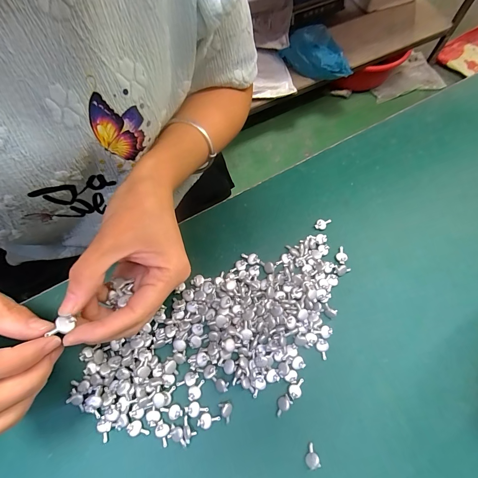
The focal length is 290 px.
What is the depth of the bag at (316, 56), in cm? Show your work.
Edge pixels: (296, 30), (331, 80)
Physical span ≈ 22.8 cm
Span in the image = √((331 - 296)² + (80 - 30)²) = 61 px
Distance = focal length · physical span / span in the image = 290 · 22.8 / 61 = 108.4 cm
